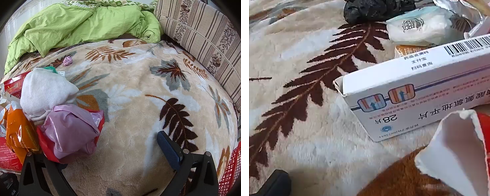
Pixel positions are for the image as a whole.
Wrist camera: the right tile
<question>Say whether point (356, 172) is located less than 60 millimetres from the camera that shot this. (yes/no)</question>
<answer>no</answer>
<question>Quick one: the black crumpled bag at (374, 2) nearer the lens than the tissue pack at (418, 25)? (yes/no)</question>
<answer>no</answer>
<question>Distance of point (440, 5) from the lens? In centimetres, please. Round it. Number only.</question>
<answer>12</answer>
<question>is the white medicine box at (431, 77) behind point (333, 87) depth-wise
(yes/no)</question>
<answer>no</answer>
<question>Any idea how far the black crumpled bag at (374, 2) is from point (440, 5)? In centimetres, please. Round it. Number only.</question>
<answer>10</answer>
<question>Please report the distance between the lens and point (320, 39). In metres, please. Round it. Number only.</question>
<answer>0.20</answer>
